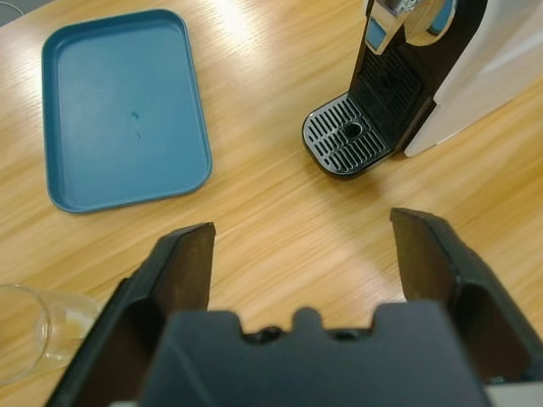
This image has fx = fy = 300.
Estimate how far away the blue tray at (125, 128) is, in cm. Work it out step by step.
True size ~ 16.9 cm
Edge pixels: (44, 125), (199, 95)
Apparent size = sqrt((199 - 44)**2 + (125 - 95)**2) = 158 px
Distance = focal length * true size / apparent size = 300 * 16.9 / 158 = 32.1 cm
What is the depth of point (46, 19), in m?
0.355
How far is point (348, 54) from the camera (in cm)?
36.3
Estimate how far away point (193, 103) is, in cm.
34.1
